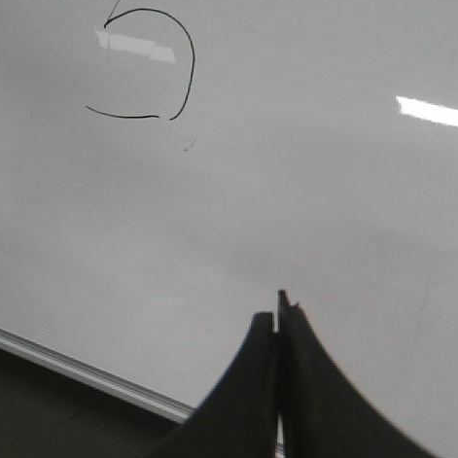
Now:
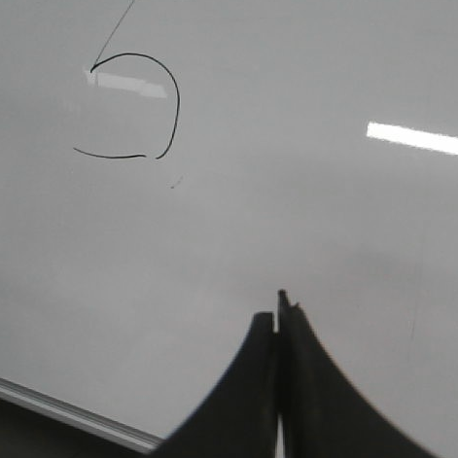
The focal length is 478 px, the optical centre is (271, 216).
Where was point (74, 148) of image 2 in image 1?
[85, 106]
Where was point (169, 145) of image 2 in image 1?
[183, 106]
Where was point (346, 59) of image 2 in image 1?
[368, 26]
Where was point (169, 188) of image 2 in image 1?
[181, 151]
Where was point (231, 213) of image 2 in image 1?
[243, 179]
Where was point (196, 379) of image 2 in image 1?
[202, 341]
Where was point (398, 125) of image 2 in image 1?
[417, 98]
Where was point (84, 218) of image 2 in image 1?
[94, 177]
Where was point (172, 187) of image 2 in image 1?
[184, 150]
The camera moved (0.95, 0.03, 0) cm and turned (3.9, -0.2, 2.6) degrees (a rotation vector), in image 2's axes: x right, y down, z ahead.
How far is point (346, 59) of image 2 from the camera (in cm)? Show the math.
Match in image 1: (368, 26)
Lens distortion: small
Without the rotation = (368, 26) rotated by (-3.9, 0.2, -2.6) degrees = (360, 59)
Parallax in x = 360 - 346 = 14 px
Pixels from centre = 360 - 271 = 89 px
Depth = (focal length · move right - pixels from centre · move ahead) / parallax = (478 · 0.95 - 89 · 0) / 14 = (454.1 - 0) / 14 = 454.1 / 14 = 32.4 cm
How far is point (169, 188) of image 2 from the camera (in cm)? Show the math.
Match in image 1: (181, 151)
Lens distortion: small
Without the rotation = (181, 151) rotated by (-3.9, 0.2, -2.6) degrees = (181, 188)
Parallax in x = 181 - 169 = 12 px
Pixels from centre = 181 - 271 = -90 px
Depth = (focal length · move right - pixels from centre · move ahead) / parallax = (478 · 0.95 - (-90) · 0) / 12 = (454.1 - 0) / 12 = 454.1 / 12 = 37.8 cm
